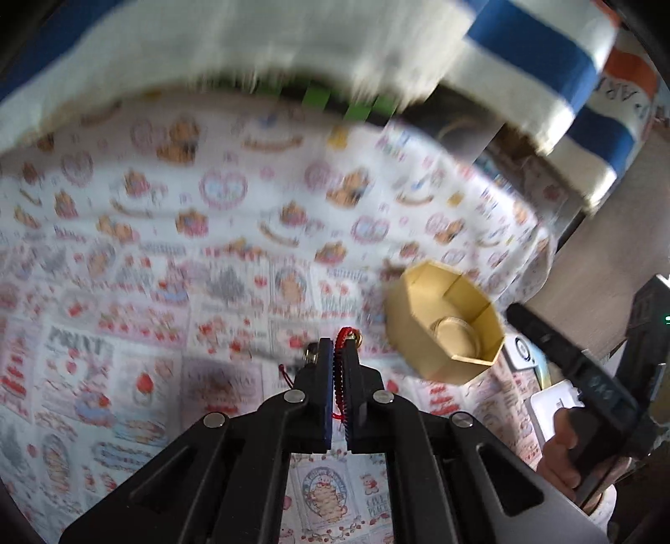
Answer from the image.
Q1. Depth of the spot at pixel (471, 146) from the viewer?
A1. about 19.5 cm

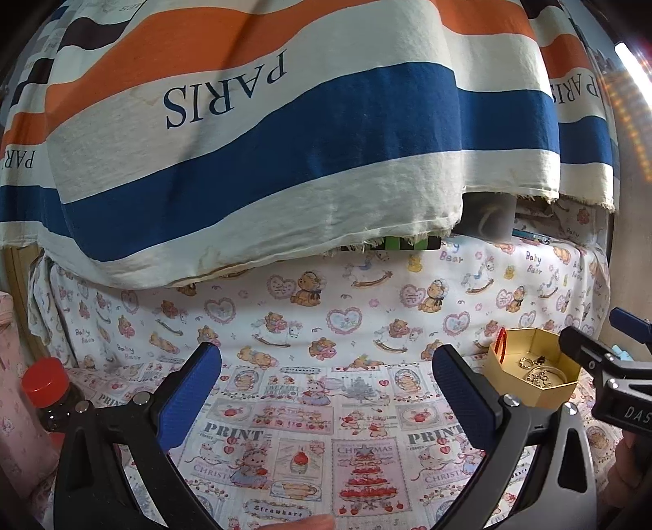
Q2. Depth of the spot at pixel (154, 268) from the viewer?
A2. about 18.9 cm

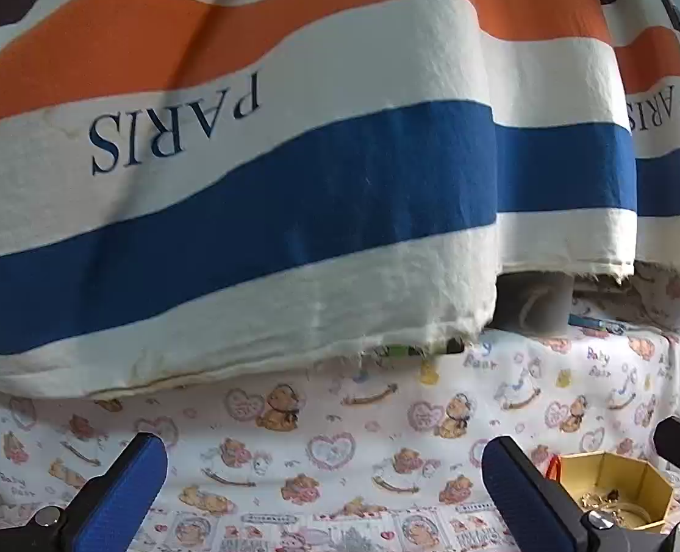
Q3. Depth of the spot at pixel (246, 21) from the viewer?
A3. about 19.5 cm

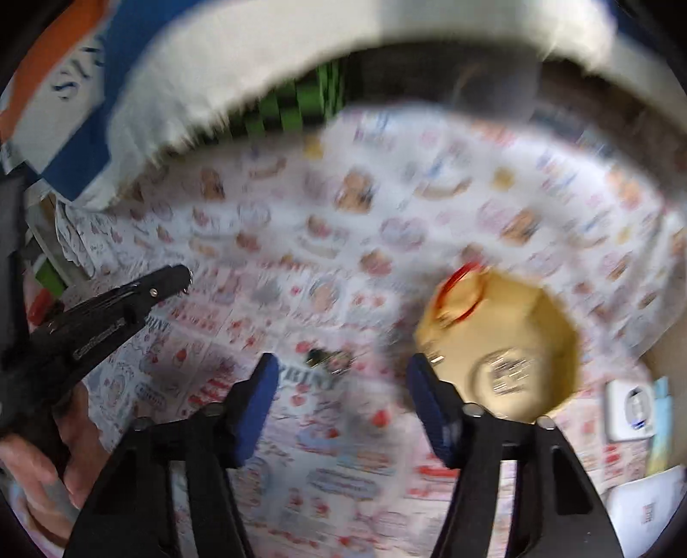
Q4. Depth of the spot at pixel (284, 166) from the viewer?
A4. about 17.7 cm

